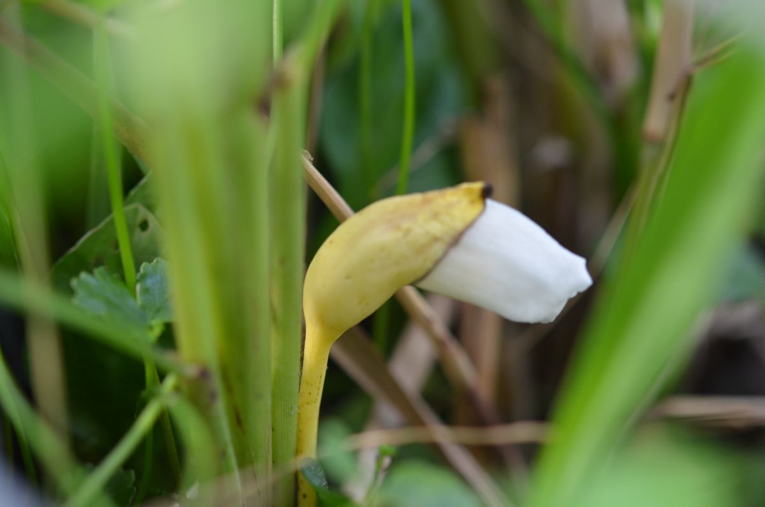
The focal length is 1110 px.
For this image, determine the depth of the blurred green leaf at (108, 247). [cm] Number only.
15.4
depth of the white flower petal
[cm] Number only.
12.2
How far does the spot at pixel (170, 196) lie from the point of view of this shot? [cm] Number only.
10.2
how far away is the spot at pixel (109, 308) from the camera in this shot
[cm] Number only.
12.3
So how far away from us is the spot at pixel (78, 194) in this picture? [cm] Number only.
18.7
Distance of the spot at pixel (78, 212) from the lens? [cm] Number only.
18.9
